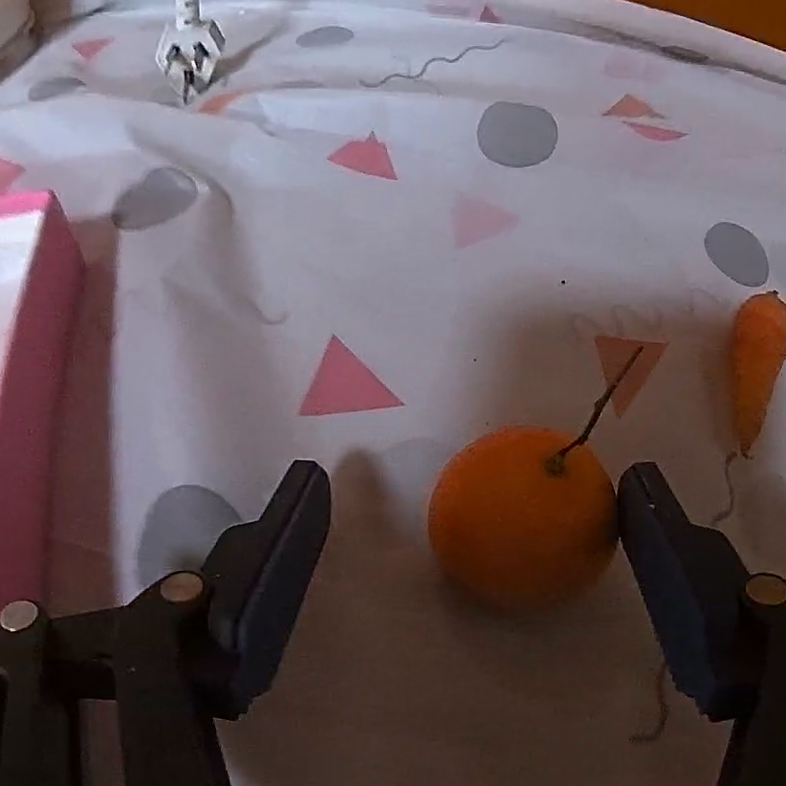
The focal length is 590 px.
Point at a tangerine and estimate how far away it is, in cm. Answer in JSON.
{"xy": [521, 535], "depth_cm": 10.4}
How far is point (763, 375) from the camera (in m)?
0.169
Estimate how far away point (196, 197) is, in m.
0.176
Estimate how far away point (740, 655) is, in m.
0.064
